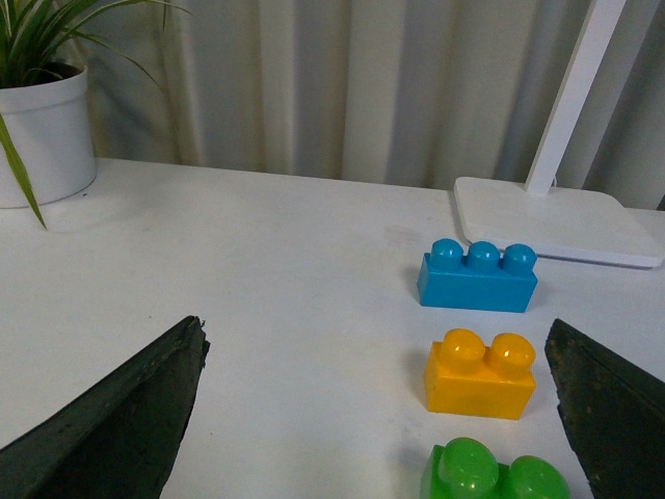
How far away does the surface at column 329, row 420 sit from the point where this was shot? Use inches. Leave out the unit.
11.0
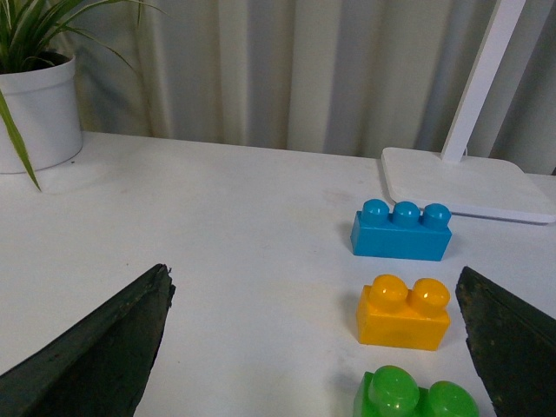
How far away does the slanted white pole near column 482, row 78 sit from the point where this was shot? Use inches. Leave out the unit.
18.9
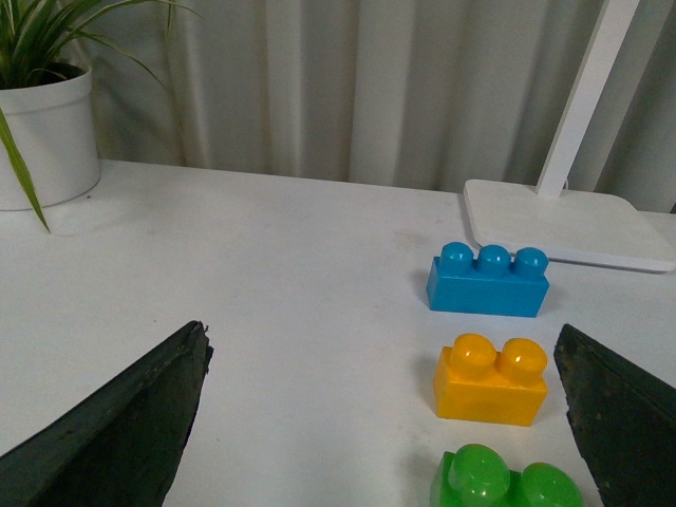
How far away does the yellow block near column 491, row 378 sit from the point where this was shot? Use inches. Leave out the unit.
10.5
